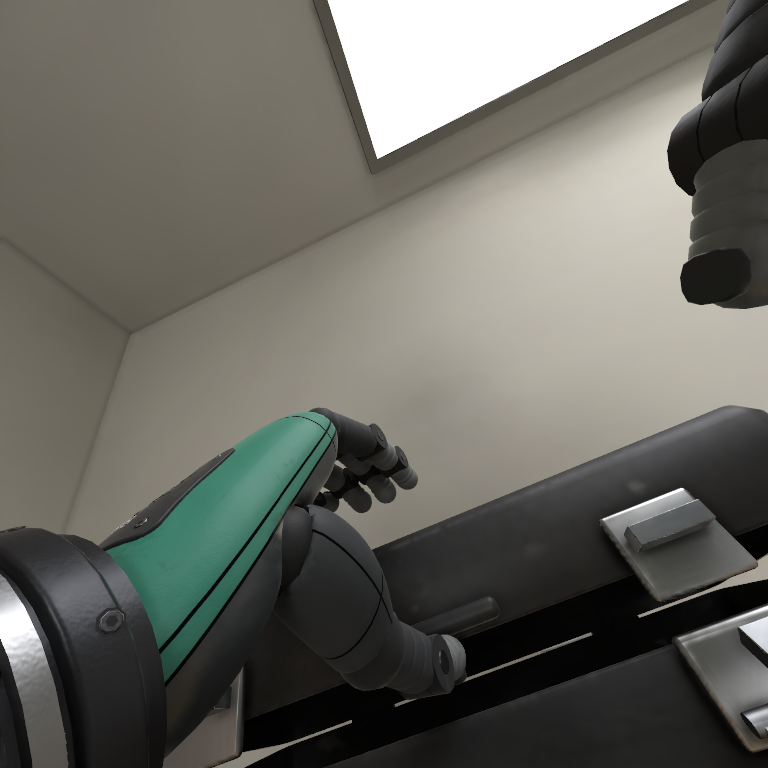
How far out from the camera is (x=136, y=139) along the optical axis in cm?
114.7

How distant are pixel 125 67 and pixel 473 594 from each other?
1.599 m

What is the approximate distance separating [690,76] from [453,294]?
1394 mm

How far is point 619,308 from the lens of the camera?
849mm

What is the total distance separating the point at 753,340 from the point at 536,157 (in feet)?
3.524

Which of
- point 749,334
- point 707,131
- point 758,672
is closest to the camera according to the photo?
point 707,131

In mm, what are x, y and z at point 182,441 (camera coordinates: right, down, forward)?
(-655, 187, 1095)

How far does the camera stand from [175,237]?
1.394m

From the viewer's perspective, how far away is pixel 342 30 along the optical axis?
1.083m

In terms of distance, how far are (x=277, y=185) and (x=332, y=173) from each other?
22.8cm

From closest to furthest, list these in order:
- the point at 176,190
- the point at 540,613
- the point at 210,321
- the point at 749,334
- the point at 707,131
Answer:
the point at 707,131
the point at 540,613
the point at 749,334
the point at 176,190
the point at 210,321

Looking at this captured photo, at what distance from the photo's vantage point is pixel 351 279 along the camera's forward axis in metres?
1.304

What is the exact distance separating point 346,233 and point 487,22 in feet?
2.801

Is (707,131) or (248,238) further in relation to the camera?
(248,238)

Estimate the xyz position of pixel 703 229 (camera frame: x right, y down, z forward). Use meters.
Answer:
(0.054, -0.026, 0.057)

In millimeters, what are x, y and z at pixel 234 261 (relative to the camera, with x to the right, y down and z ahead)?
(-678, -556, 1529)

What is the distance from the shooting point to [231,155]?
4.094 feet

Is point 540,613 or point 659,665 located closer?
point 659,665

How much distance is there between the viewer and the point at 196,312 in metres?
1.560

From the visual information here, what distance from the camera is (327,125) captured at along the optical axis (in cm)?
126.0

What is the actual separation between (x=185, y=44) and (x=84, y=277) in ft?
3.140

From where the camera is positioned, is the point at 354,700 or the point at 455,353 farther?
the point at 455,353

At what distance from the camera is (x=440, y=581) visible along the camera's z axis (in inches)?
6.48
